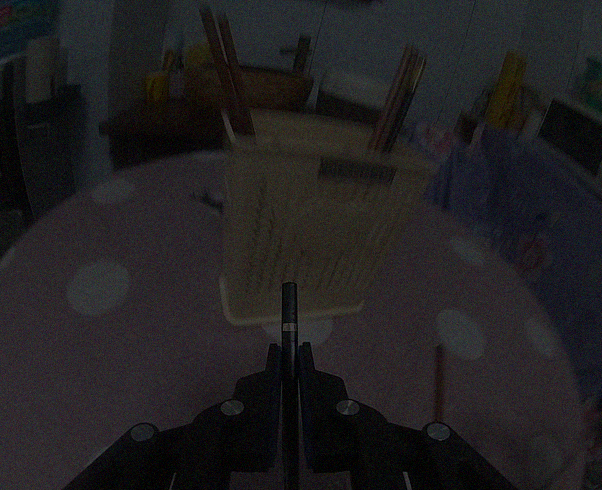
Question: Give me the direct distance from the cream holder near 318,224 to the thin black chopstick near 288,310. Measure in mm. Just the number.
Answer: 77

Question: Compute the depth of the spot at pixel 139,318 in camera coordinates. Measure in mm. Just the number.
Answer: 213

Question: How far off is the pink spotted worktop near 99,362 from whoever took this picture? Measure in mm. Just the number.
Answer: 170

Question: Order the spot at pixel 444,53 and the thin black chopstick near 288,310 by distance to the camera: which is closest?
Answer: thin black chopstick near 288,310

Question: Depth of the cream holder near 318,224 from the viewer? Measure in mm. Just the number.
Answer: 185

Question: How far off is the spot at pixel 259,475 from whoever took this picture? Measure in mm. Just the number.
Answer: 139

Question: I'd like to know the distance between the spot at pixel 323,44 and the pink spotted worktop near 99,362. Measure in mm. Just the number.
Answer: 1166

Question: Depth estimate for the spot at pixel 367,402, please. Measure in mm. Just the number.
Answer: 197

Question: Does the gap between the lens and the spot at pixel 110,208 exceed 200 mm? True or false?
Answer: true

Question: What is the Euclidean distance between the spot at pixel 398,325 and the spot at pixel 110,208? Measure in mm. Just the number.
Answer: 376

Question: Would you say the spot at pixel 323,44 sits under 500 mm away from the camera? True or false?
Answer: false

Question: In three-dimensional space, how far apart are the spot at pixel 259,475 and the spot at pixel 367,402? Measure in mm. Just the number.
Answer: 100

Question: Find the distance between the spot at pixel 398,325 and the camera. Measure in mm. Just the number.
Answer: 269

